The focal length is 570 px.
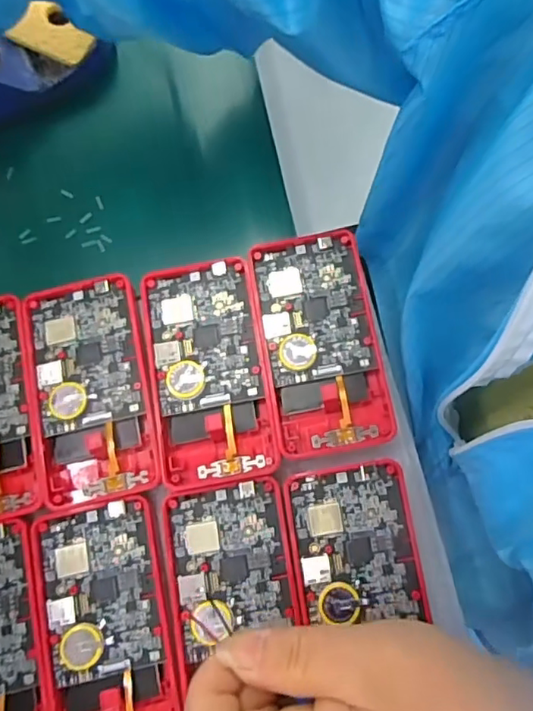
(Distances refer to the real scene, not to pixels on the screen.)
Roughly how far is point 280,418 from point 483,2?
0.662ft

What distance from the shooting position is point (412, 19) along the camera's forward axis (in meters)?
0.214

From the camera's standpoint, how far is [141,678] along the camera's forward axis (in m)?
0.279

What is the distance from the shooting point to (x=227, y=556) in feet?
0.943

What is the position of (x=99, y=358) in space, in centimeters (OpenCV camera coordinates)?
(-9.1, 0.2, 32.0)

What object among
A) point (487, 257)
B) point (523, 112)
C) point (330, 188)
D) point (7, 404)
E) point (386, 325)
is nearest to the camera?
point (523, 112)

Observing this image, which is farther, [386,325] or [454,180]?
[386,325]

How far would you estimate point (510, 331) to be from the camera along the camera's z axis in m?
0.199

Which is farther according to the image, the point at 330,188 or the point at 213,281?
the point at 330,188

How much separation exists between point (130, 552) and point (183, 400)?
0.082 metres

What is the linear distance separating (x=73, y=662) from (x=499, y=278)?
26.9 centimetres

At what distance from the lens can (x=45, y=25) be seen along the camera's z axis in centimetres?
39.6

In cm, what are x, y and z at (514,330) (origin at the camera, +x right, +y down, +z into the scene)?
(9.0, -0.9, 19.9)

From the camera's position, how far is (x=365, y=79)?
0.310 m

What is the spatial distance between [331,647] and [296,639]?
1.3cm

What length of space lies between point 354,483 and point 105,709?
164mm

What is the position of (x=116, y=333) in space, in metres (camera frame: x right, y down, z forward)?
(-0.083, -0.012, 0.324)

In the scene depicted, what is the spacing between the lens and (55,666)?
0.282 metres

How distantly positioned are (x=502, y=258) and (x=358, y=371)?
0.339 ft

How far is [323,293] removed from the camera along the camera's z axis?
0.316 m

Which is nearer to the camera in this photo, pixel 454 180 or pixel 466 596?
pixel 454 180

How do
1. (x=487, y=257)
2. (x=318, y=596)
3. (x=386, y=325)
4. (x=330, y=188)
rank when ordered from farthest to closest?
1. (x=330, y=188)
2. (x=386, y=325)
3. (x=318, y=596)
4. (x=487, y=257)

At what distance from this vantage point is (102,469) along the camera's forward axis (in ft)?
1.012
